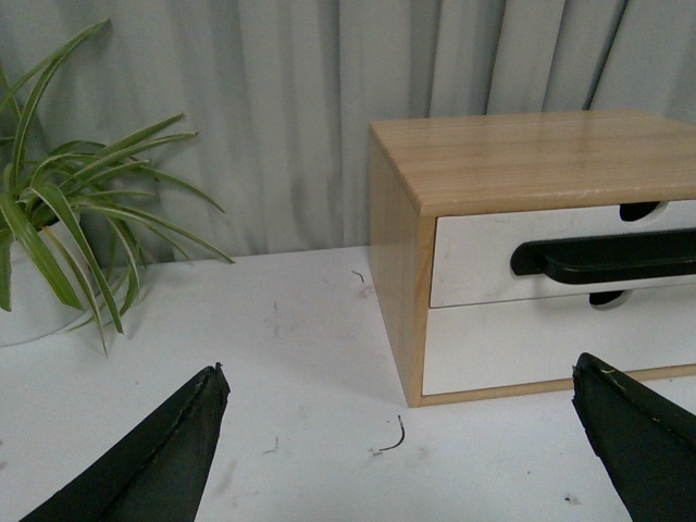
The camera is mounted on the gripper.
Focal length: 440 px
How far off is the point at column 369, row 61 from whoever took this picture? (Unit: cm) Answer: I'd estimate 51.0 centimetres.
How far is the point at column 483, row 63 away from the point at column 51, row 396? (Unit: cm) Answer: Looks like 60.1 centimetres.
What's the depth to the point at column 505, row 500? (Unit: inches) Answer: Approximately 12.9 inches.
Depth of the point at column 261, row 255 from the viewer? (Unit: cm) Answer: Approximately 64.9 centimetres.
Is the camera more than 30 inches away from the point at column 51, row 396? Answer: no
